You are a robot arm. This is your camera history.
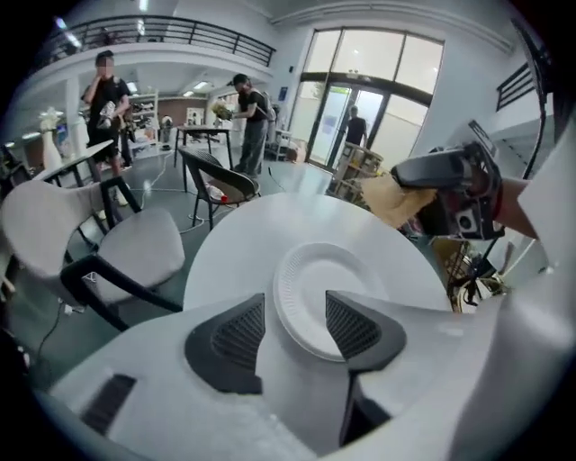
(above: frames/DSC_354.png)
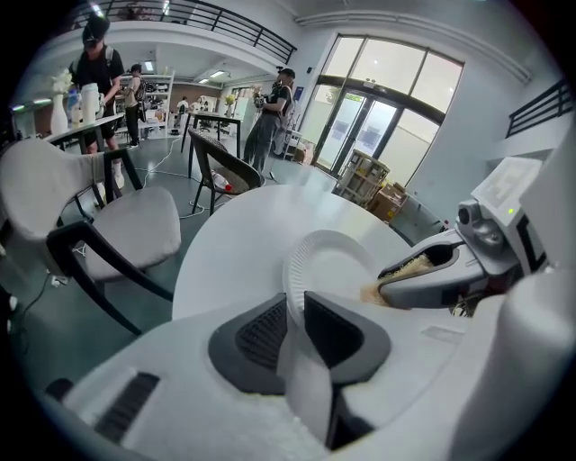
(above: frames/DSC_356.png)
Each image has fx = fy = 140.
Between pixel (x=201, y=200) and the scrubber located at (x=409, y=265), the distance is 56.4 inches.
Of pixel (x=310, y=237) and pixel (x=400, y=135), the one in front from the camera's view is pixel (x=310, y=237).
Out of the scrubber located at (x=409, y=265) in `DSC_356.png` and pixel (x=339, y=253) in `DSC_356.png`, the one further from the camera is pixel (x=339, y=253) in `DSC_356.png`.
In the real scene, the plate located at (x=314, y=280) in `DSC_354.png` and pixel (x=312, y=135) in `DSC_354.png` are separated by 168.8 inches, point to point.
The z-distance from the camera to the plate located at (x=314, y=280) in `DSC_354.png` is 6.3 inches.
